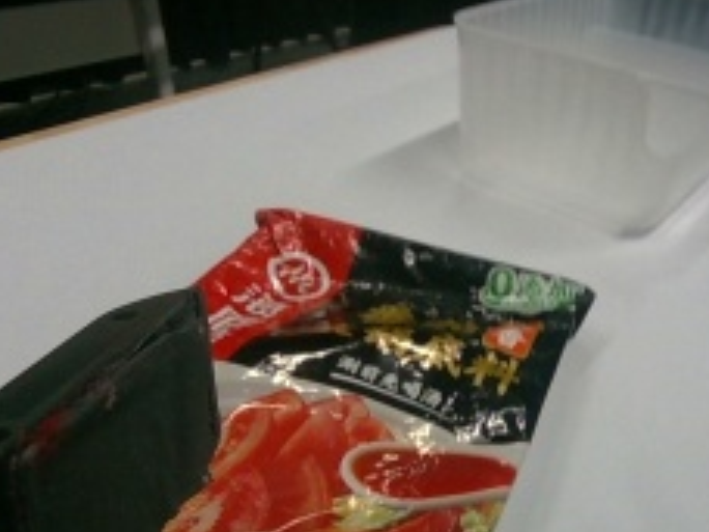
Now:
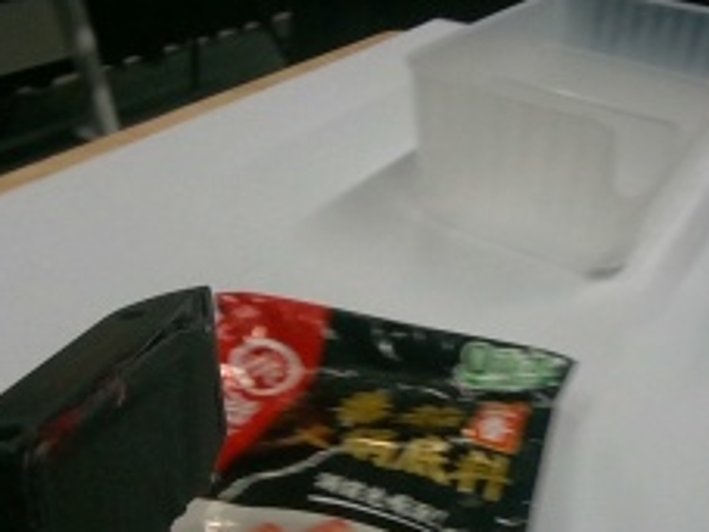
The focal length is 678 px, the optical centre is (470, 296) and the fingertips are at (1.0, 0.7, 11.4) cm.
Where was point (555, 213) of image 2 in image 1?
[588, 170]
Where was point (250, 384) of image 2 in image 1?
[282, 289]
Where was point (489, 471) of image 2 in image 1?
[502, 371]
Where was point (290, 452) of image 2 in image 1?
[316, 338]
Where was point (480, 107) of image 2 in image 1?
[520, 62]
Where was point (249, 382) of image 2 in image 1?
[282, 288]
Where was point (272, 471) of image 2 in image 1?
[298, 353]
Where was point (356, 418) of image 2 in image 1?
[381, 320]
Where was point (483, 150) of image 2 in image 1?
[522, 107]
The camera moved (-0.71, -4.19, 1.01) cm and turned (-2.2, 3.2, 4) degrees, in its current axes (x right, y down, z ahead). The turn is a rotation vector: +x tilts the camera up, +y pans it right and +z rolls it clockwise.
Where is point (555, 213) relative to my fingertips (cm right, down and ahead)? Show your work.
In image 1: (588, 170)
Lens distortion: small
With the camera's turn undone = (588, 170) rotated by (2.2, -3.2, -4) degrees = (540, 137)
Shift in y = 137 - 213 = -76 px
Pixels from centre = 137 - 296 = -159 px
Depth = (focal length * move down - pixels from centre * move ahead) / shift = (678 * (-4.19) - (-159) * 1.01) / (-76) = (-2840.82 - (-160.59)) / (-76) = -2680.23 / (-76) = 35.3 cm
Right of the camera = (x - centre x) * depth / focal length = (555 - 470) * 35.3 / 678 = 4.4 cm
Down from the camera = (y - centre y) * depth / focal length = (213 - 296) * 35.3 / 678 = -4.3 cm
Offset = (right, down, depth) - fingertips = (4.4, -4.3, 35.3) - (1.0, 0.7, 11.4) = (3.4, -5.0, 23.9) cm
Between the fingers? no
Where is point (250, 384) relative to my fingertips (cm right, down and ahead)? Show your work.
In image 1: (282, 289)
Lens distortion: small
With the camera's turn undone = (282, 289) rotated by (2.2, -3.2, -4) degrees = (239, 277)
Shift in y = 277 - 384 = -107 px
Pixels from centre = 277 - 296 = -19 px
Depth = (focal length * move down - pixels from centre * move ahead) / shift = (678 * (-4.19) - (-19) * 1.01) / (-107) = (-2840.82 - (-19.19)) / (-107) = -2821.63 / (-107) = 26.4 cm
Right of the camera = (x - centre x) * depth / focal length = (250 - 470) * 26.4 / 678 = -8.6 cm
Down from the camera = (y - centre y) * depth / focal length = (384 - 296) * 26.4 / 678 = 3.4 cm
Offset = (right, down, depth) - fingertips = (-8.6, 3.4, 26.4) - (1.0, 0.7, 11.4) = (-9.6, 2.7, 15.0) cm
Between the fingers? no
